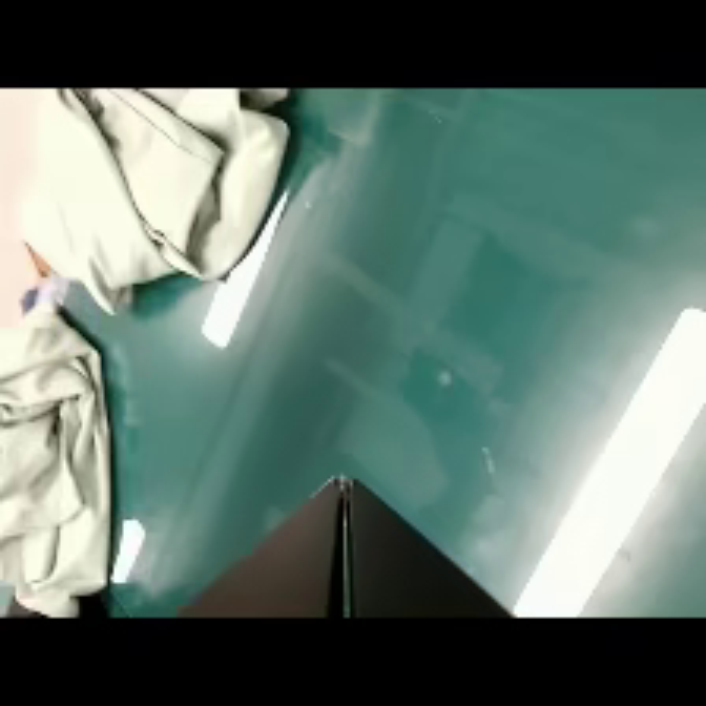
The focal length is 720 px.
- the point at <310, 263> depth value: 520 mm.
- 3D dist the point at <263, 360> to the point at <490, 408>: 192 mm.
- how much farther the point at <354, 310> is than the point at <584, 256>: 104 mm.
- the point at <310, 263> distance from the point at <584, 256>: 198 mm.
